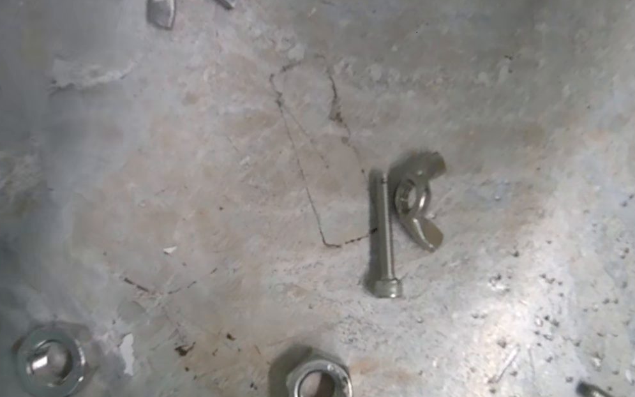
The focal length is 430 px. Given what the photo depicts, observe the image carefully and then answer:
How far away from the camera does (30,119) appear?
129mm

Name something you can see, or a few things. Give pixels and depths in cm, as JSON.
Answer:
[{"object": "silver hex nut", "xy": [318, 388], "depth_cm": 12.7}, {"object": "thin screw", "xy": [383, 232], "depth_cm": 13.3}]

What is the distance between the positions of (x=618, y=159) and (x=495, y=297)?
0.185ft

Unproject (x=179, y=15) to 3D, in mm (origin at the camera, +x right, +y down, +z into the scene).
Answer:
(-42, -51, 135)

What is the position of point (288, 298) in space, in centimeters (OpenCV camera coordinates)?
(-0.9, 3.0, 13.0)

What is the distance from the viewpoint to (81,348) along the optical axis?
123 millimetres

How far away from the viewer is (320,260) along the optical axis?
13.1 centimetres

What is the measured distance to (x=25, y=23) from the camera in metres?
0.13

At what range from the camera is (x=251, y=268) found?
0.426ft

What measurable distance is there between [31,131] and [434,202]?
0.408ft

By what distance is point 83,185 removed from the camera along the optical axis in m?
0.13

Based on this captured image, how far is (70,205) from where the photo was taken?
0.13 meters

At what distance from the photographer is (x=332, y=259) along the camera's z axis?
0.13m

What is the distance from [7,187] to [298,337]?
0.10m

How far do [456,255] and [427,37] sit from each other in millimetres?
64
